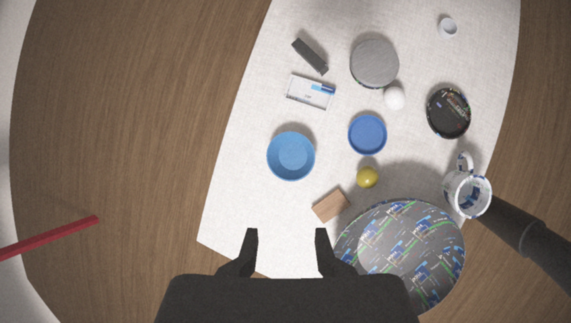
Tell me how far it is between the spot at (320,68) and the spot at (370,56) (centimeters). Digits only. 8.6
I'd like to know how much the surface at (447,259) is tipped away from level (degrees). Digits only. 58
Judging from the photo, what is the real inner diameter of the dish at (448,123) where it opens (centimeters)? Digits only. 8.4
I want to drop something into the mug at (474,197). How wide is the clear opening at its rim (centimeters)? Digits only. 6.3
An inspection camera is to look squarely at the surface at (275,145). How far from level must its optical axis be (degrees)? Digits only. 35
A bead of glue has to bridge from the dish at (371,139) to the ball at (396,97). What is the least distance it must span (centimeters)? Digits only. 2.4
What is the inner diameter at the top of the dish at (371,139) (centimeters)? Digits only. 6.5
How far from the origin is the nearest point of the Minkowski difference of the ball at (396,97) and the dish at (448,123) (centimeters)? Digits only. 4.0
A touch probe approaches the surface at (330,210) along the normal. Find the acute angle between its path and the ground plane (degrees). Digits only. 90
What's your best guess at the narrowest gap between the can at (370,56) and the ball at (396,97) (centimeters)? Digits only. 0.5
